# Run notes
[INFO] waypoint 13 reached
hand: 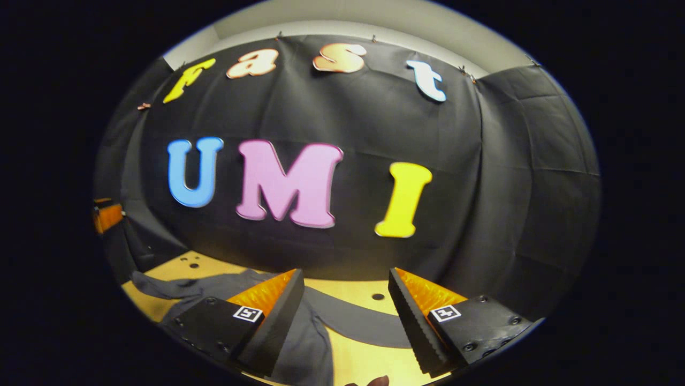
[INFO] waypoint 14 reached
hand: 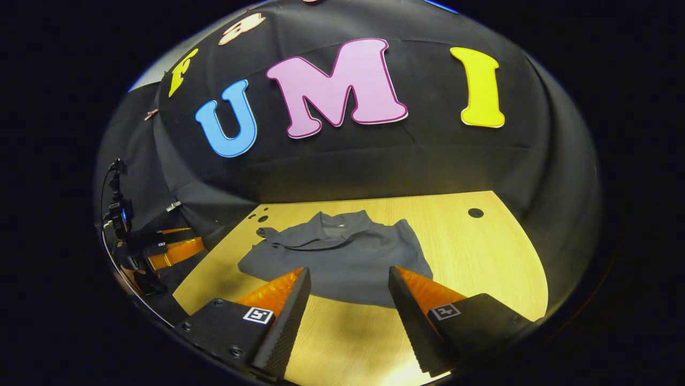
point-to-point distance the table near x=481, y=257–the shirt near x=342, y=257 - 37.5 cm
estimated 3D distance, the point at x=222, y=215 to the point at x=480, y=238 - 108.4 cm
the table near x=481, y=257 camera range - 30.0 cm
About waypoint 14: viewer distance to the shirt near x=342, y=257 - 43.8 cm
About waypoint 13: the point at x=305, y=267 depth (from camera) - 67.1 cm
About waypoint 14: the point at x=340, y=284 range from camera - 35.2 cm
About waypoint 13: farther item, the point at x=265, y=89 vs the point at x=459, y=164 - the point at x=459, y=164
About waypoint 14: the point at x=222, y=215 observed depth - 73.6 cm
